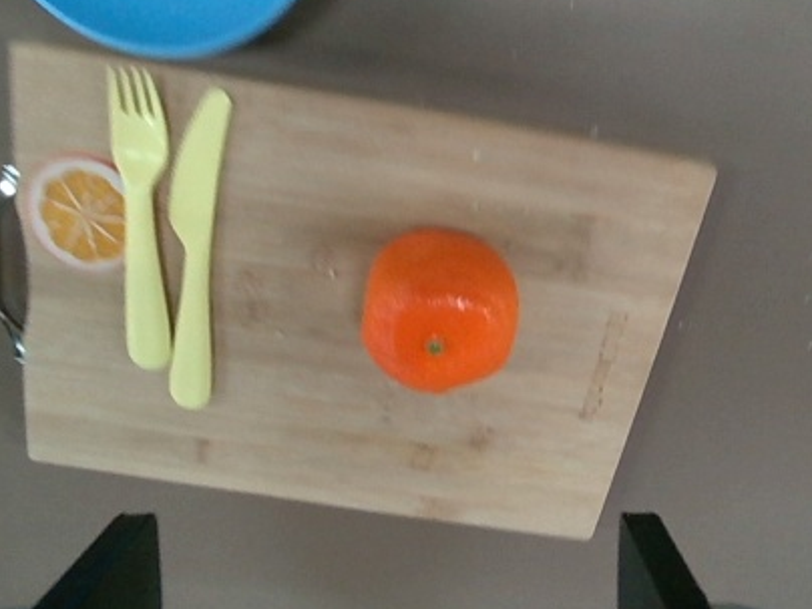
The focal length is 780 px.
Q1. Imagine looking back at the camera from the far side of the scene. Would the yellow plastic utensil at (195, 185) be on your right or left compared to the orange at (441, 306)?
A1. right

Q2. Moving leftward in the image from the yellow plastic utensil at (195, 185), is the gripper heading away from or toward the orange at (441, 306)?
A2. away from

